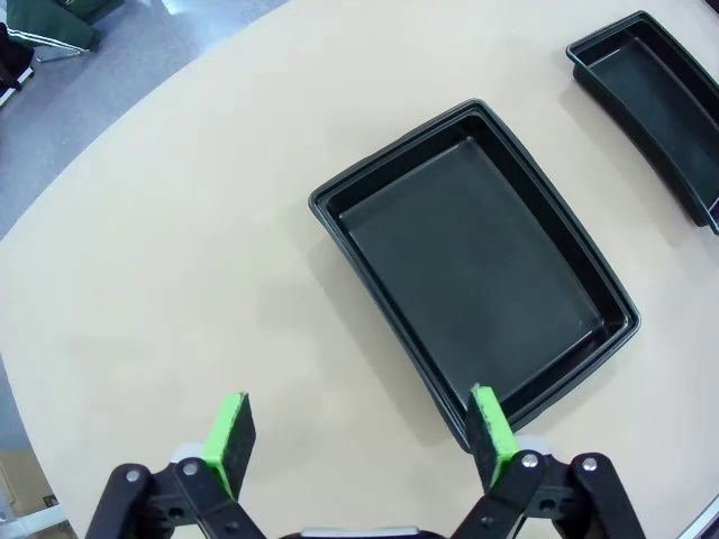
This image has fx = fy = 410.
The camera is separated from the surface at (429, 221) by 27.1 centimetres.
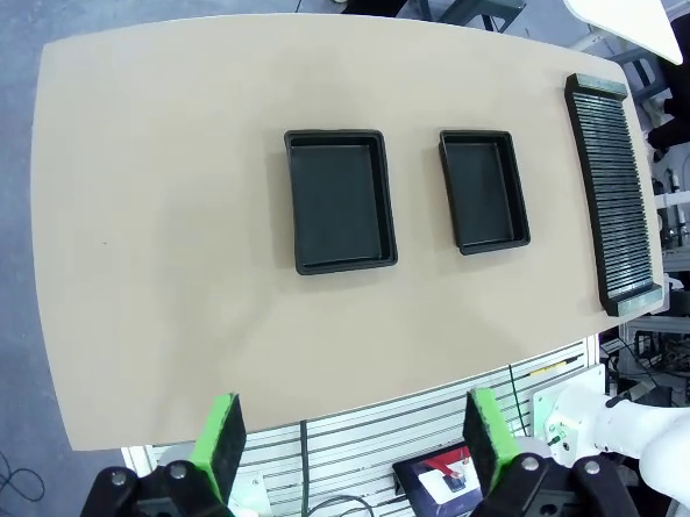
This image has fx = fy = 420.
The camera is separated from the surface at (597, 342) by 89.0 centimetres.
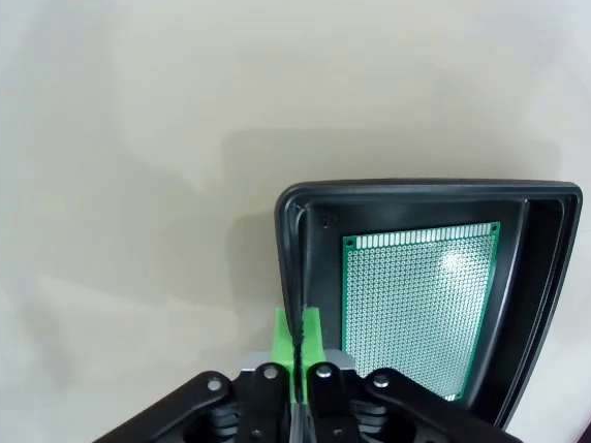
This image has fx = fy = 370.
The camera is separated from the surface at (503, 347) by 18.2 centimetres.
